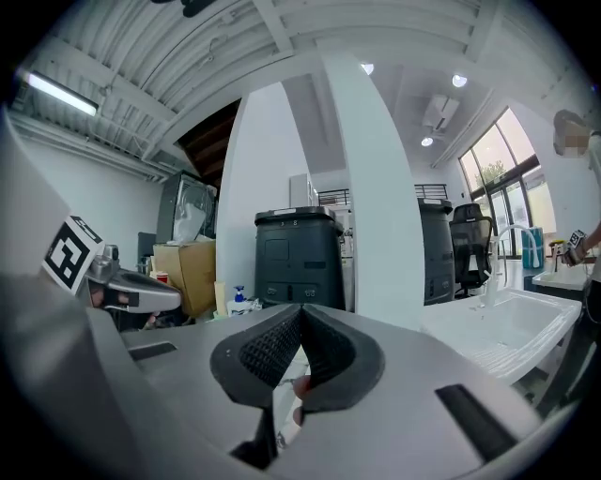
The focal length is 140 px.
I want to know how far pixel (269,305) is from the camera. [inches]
31.8 in or so.
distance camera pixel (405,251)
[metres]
The camera is 0.372 m from pixel (405,251).
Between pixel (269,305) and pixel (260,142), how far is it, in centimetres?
They're about 151.6 cm apart.
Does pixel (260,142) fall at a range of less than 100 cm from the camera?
no
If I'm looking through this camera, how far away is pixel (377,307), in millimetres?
Estimated at 379 mm.
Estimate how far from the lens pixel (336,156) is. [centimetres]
Maybe 492.9 cm.
